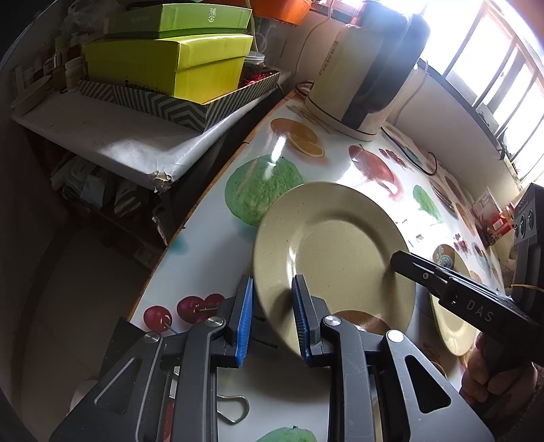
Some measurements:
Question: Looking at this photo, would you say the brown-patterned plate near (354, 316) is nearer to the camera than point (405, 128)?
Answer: Yes.

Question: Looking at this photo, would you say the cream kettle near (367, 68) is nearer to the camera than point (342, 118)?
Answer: Yes.

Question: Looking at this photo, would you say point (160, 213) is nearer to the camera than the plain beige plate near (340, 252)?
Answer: No.

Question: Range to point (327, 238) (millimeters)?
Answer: 155mm.

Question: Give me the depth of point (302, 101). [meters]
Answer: 0.324m.

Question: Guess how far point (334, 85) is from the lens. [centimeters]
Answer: 25.2cm.

